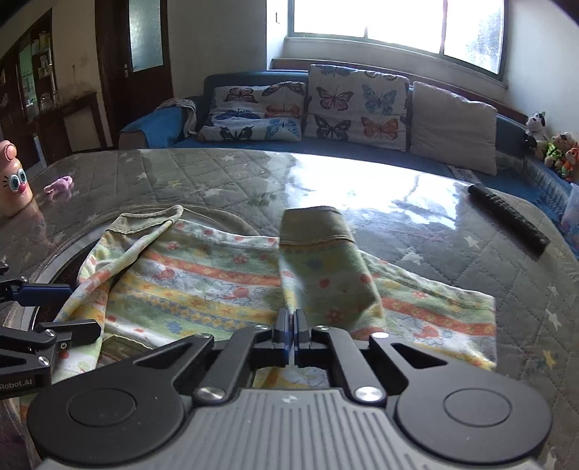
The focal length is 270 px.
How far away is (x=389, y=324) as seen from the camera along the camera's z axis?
185 mm

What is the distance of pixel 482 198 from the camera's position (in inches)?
13.15

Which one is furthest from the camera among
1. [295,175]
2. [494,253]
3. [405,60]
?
[405,60]

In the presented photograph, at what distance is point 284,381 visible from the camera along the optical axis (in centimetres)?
14.3

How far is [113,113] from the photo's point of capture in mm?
2014

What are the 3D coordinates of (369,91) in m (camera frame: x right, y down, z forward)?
(0.451, -0.900, 1.293)

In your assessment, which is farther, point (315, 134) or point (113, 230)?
point (315, 134)

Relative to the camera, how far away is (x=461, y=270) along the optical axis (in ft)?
0.767

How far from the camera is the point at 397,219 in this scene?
0.966 feet

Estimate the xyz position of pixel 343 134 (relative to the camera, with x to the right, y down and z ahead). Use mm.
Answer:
(302, -646, 1399)

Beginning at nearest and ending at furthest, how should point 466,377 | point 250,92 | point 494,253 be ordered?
point 466,377
point 494,253
point 250,92

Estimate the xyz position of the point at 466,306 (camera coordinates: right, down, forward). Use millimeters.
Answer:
(150, 48, 190)

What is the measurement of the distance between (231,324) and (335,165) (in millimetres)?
301

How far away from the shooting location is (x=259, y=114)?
143.6 cm

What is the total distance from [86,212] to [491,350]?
0.492 m

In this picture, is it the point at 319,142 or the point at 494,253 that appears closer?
the point at 494,253

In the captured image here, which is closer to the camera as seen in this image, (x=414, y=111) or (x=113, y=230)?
(x=113, y=230)

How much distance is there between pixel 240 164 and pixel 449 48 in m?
2.576

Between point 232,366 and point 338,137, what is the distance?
152.6 centimetres

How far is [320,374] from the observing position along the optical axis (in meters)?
0.149

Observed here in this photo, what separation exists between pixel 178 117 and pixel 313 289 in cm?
157.2

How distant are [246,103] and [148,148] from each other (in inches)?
25.73

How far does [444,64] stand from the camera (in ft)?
5.354
